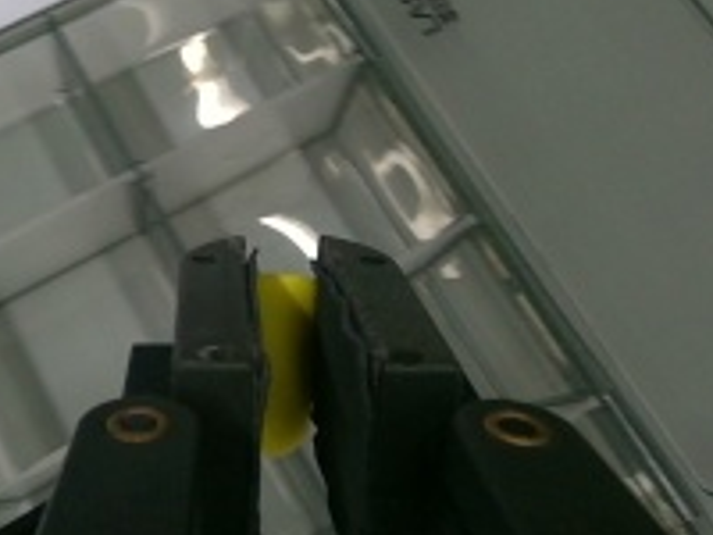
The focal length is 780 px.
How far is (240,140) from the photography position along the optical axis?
0.19m

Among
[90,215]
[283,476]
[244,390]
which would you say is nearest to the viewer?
[244,390]

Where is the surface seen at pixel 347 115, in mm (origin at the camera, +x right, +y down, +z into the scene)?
(-3, -43, 224)

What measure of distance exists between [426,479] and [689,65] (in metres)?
0.22

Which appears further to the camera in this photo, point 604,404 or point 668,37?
point 668,37

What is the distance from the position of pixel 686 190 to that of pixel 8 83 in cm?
19.4

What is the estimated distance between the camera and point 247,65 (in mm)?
230

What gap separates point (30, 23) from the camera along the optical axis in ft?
0.58

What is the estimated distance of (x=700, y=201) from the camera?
245 millimetres

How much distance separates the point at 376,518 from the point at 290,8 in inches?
7.78

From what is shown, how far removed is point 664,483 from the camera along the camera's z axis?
190 millimetres

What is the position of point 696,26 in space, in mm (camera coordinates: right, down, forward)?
(102, -75, 261)

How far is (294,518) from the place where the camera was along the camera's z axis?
20.0 centimetres

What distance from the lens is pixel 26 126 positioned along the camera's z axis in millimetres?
210

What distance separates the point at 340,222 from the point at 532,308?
5.9 centimetres

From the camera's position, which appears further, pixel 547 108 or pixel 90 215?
pixel 547 108

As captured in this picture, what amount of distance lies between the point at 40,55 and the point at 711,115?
7.71 inches

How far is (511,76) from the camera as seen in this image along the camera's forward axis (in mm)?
240

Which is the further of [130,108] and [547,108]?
[547,108]

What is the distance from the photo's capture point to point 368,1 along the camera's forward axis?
225 millimetres

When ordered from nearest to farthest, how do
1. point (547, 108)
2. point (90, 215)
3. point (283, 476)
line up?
point (90, 215), point (283, 476), point (547, 108)

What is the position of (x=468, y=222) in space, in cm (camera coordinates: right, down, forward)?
(2.5, -1.1, 19.0)

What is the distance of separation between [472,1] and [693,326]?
0.11 meters
